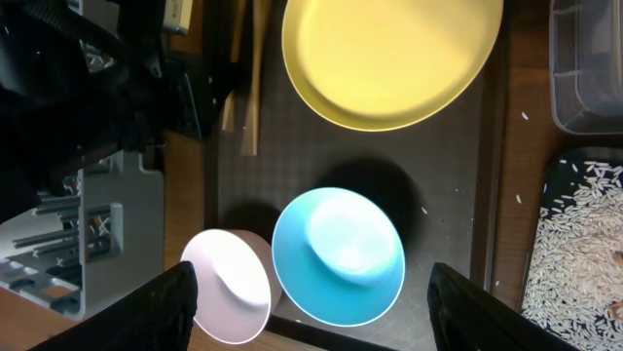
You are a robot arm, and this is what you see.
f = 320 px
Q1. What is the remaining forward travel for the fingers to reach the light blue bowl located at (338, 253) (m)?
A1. 0.182 m

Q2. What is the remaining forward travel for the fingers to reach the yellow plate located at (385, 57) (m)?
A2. 0.230 m

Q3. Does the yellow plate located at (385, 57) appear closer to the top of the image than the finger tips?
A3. Yes

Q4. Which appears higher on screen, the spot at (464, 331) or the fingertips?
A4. The fingertips

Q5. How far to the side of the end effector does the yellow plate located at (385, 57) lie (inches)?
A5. Right by 2.7 in

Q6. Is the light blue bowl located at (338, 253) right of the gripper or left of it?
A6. Right

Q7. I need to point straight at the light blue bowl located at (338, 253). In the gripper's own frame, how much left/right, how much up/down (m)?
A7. Right by 0.028 m, then down by 0.130 m

